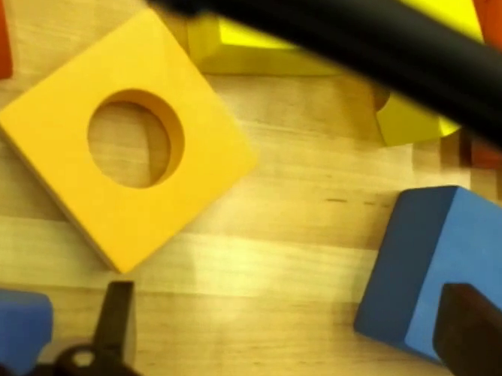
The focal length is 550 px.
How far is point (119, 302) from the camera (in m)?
0.14
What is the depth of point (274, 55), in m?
0.23
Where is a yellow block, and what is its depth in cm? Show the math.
Position in the image: (137, 70)
Opposite edges: (70, 61), (190, 220)
Size in pixels = √((190 - 70)² + (220 - 61)²) = 199 px
Physical size ≈ 7.6 cm
Depth = focal length · physical size / size in pixels = 550 · 7.6 / 199 = 21.0 cm
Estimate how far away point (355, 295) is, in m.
0.28
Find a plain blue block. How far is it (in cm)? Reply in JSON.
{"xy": [458, 240], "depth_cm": 24.6}
